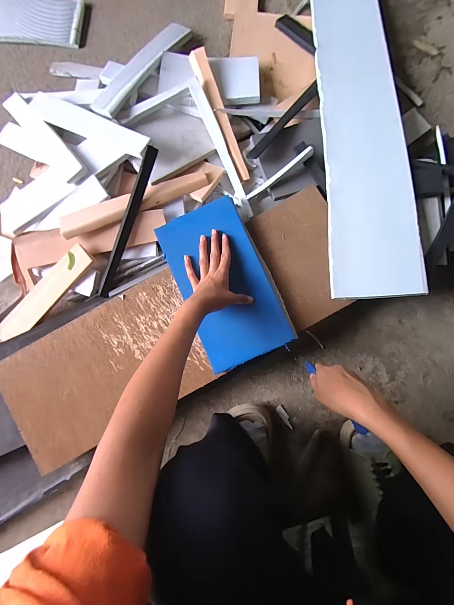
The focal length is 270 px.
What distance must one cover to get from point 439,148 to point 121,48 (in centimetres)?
70.5

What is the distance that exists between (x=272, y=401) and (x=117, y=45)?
857 mm

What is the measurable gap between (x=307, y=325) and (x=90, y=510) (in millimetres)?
404

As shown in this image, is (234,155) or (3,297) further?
(3,297)

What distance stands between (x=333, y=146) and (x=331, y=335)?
35.5 cm

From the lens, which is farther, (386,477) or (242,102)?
(242,102)

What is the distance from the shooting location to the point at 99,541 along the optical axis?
0.17 meters

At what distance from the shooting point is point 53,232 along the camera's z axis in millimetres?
552

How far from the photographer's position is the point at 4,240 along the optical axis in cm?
59.2

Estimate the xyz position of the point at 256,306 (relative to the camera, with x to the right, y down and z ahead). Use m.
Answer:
(0.052, 0.007, 0.485)

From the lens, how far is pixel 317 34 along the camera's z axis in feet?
1.81

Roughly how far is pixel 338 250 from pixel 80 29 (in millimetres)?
761

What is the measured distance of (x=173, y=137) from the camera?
1.819ft

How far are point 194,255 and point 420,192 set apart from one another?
1.384 ft

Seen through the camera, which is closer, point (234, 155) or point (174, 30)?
point (234, 155)

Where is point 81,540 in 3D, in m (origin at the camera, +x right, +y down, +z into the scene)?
(-0.089, 0.146, 0.168)

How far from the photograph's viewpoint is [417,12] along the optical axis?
59.7 centimetres

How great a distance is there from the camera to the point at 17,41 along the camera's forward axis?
0.63 m

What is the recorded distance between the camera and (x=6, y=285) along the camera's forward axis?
0.59 metres

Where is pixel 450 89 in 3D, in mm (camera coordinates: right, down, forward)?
(477, -453, 585)

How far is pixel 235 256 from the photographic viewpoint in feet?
1.60
